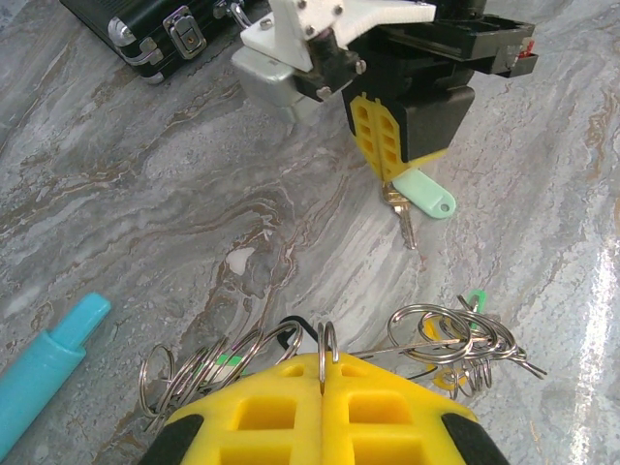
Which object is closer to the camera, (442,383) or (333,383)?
(333,383)

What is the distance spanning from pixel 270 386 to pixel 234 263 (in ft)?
0.672

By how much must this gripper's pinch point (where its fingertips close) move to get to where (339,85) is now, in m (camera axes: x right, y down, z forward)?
(0.009, -0.093, 0.057)

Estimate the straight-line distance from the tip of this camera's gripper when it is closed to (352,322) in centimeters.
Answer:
15.2

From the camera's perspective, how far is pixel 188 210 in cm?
29.8

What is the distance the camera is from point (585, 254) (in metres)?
0.231

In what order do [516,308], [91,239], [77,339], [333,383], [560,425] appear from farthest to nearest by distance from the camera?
[91,239] → [77,339] → [516,308] → [560,425] → [333,383]

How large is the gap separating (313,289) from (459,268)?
95 mm

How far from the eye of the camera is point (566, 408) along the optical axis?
0.203m

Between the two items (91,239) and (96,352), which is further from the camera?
(91,239)

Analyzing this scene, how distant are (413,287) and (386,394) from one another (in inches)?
7.07

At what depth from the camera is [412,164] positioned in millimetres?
216

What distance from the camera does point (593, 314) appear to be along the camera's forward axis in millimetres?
218

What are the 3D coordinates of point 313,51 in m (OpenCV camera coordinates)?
(0.000, -0.067, 0.139)

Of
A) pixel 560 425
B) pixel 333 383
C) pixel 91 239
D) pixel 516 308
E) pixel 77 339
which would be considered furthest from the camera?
pixel 91 239

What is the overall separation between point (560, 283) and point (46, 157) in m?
0.428

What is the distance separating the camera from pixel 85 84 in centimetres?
37.9

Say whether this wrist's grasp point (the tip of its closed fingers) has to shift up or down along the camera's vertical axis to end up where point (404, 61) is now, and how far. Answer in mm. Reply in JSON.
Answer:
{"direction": "up", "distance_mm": 114}

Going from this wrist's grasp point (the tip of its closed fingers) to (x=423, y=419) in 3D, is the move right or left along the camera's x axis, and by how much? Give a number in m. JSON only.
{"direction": "right", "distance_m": 0.017}

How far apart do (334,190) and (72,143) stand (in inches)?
10.07

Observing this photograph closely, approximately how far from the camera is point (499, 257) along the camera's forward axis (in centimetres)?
24.0

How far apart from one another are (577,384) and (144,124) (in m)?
0.375

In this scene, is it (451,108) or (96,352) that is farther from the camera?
(96,352)

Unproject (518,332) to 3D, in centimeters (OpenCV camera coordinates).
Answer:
(12.0, 5.9, 22.2)

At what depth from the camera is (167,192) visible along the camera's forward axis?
309mm

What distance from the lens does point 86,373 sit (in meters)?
0.262

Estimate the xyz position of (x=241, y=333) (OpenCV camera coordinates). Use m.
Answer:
(-0.049, 0.067, 0.253)
